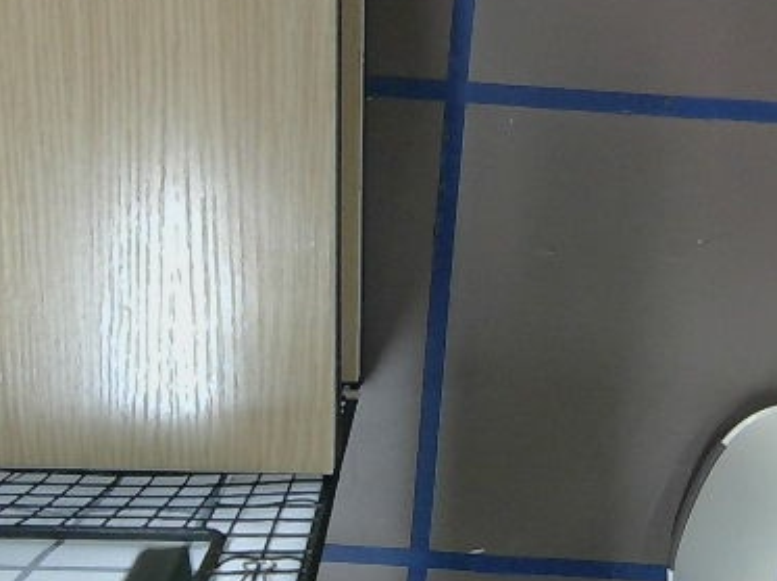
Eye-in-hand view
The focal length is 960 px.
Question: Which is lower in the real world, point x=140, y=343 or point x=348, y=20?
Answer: Point x=348, y=20

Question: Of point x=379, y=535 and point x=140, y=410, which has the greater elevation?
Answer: Point x=140, y=410

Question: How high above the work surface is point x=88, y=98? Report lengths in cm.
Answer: 9 cm

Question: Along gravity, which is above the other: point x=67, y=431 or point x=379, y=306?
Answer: Point x=67, y=431

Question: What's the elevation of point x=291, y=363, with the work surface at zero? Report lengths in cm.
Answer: 8 cm

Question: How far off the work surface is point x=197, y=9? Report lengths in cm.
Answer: 8 cm

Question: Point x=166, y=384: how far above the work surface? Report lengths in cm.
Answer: 8 cm

